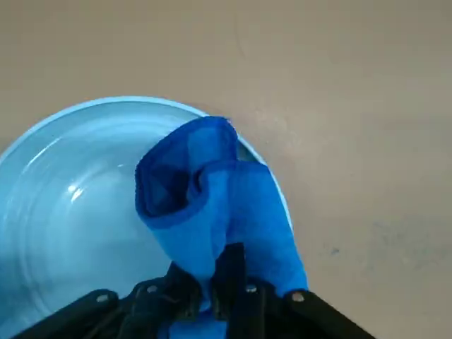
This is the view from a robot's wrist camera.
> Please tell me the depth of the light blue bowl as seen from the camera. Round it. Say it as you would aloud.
eighteen centimetres
